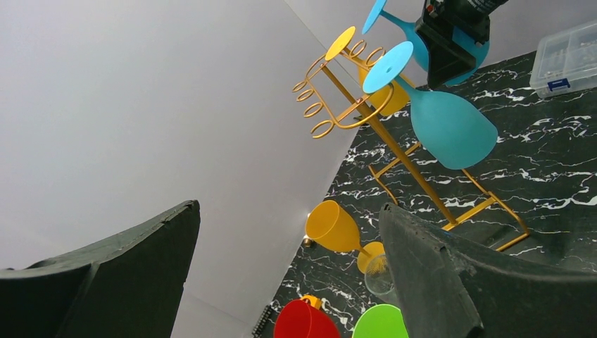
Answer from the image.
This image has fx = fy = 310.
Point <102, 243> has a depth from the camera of 9.2 cm.
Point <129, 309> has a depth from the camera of 8.7 cm.
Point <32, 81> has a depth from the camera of 56.7 cm.
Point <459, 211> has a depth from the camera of 56.4 cm.
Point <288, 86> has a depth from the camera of 87.7 cm.
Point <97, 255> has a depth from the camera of 8.1 cm.
